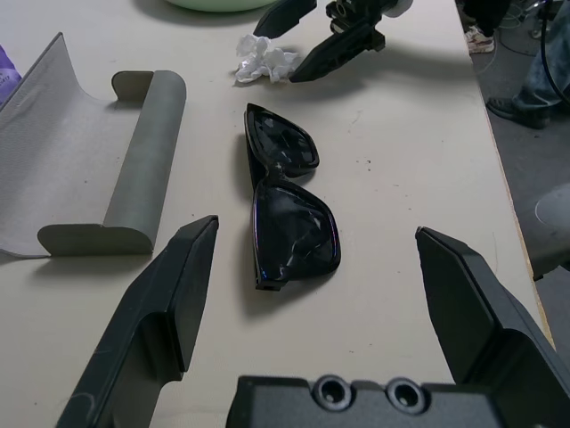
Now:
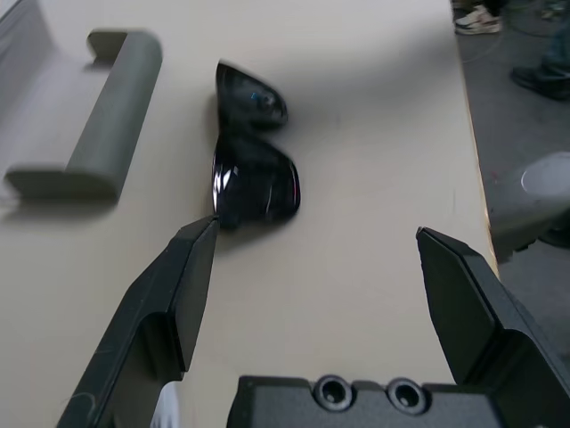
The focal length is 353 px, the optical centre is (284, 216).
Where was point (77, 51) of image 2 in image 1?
[101, 93]
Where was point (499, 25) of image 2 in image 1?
[492, 45]
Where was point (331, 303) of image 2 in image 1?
[381, 366]
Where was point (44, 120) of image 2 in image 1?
[70, 165]
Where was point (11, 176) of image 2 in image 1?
[44, 233]
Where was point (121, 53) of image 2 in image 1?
[148, 97]
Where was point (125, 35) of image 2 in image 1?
[150, 76]
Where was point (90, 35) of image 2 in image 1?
[114, 76]
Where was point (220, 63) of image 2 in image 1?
[249, 104]
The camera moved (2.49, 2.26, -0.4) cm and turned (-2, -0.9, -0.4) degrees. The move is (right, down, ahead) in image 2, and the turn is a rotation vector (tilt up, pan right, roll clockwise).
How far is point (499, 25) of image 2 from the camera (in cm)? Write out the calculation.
Match in image 1: (492, 45)
Lens distortion: small
Corrected for the turn = (492, 45) rotated by (2, 0.9, 0.4) degrees = (505, 29)
Shift in x = 505 - 499 = 6 px, too small to triangulate
Estimated depth ≈ 175.0 cm
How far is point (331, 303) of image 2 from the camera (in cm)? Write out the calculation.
Match in image 1: (381, 366)
Lens distortion: small
Corrected for the turn = (381, 366) rotated by (2, 0.9, 0.4) degrees = (385, 353)
Shift in x = 385 - 331 = 54 px
Pixels from centre = 385 - 284 = 101 px
Depth = (focal length * move right - pixels from centre * move ahead) / shift = (353 * 2.49 - 101 * (-0.4)) / 54 = (878.97 - (-40.4)) / 54 = 919.37 / 54 = 17.0 cm
